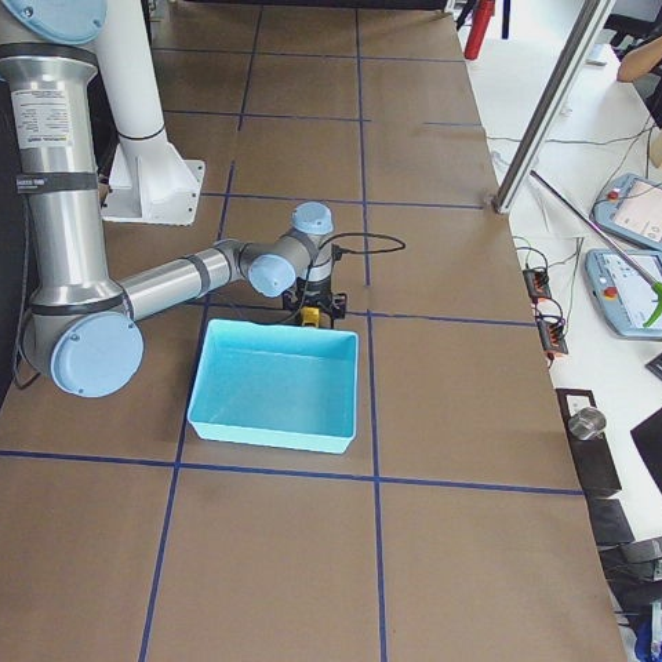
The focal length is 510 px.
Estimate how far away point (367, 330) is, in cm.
121.3
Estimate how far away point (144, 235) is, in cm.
139.0
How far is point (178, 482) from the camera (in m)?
1.004
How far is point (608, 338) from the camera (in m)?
1.320
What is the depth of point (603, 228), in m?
1.504
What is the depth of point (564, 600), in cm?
88.5
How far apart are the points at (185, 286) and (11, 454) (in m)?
0.516
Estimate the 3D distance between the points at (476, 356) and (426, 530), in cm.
41.9
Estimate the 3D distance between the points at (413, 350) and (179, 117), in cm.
111.3
